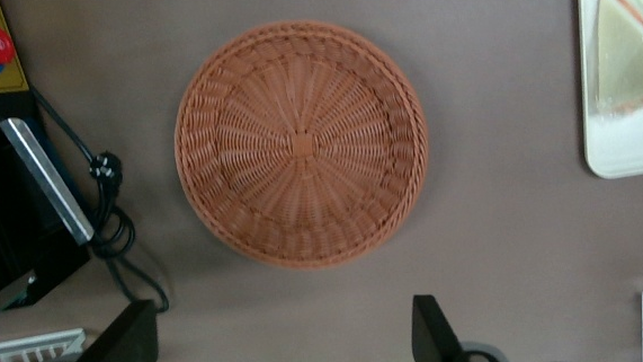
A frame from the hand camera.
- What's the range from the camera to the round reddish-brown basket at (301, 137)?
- 21.6 inches
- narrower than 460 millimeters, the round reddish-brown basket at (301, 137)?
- yes
